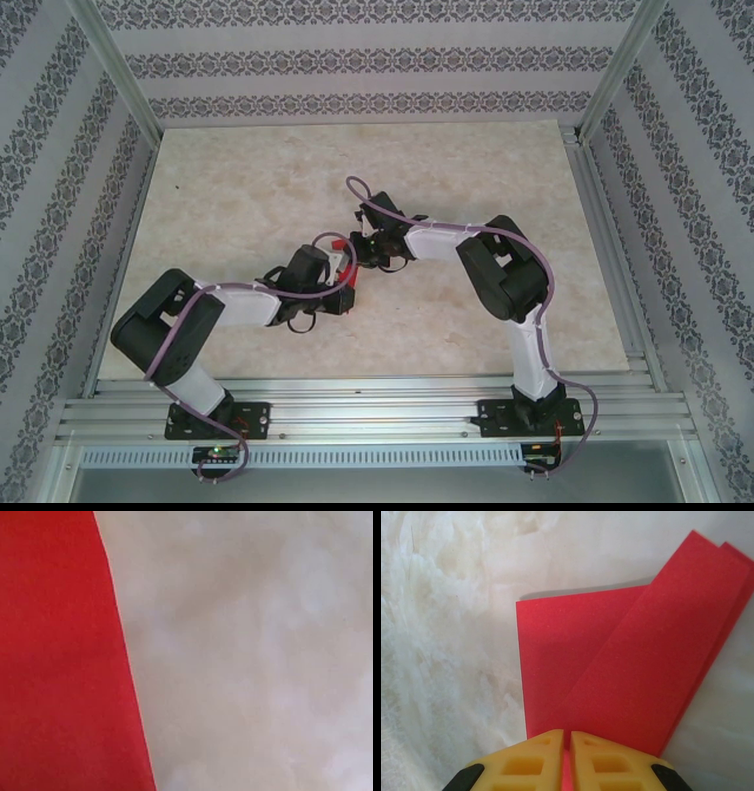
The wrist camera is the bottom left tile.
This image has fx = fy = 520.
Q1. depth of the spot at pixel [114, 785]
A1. The spot at pixel [114, 785] sits about 90 mm away.

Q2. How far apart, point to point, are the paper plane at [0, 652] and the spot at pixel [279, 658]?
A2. About 59 mm apart.

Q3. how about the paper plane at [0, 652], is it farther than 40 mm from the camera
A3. yes

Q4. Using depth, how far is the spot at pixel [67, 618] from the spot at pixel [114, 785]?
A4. It comes to 31 mm.

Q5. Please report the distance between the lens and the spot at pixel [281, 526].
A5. About 121 mm.

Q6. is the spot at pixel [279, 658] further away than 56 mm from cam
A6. yes

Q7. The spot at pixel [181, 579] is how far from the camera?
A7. 105 mm.

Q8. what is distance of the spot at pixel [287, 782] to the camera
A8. Estimated at 109 mm.

